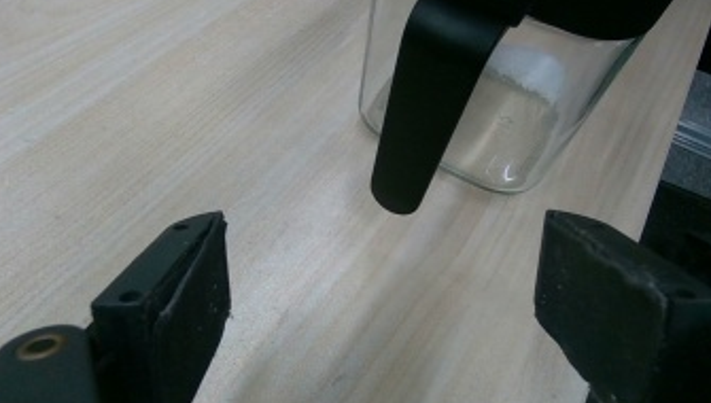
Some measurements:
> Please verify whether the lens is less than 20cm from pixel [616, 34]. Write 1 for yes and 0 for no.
1
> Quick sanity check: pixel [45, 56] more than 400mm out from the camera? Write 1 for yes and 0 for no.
0
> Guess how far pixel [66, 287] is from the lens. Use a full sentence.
Pixel [66, 287] appears at a camera distance of 12.9cm.
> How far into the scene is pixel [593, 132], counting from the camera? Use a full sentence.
Pixel [593, 132] is at a depth of 18.7cm.
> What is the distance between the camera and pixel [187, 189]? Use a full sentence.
The estimated depth of pixel [187, 189] from the camera is 15.2cm.
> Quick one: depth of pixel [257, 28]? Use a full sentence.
The camera is separated from pixel [257, 28] by 20.3cm.
